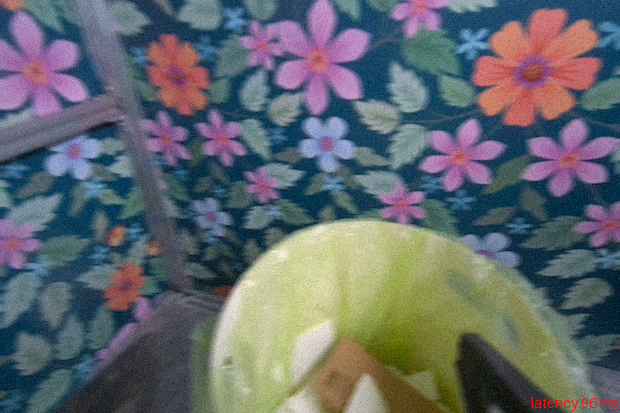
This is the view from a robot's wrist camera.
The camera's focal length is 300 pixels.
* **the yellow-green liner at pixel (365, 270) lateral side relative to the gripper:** right
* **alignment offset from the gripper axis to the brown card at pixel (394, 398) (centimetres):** 8.8 to the right, 27.1 down
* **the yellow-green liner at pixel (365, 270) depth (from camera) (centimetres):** 36.0
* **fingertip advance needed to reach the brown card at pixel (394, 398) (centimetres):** 13.7
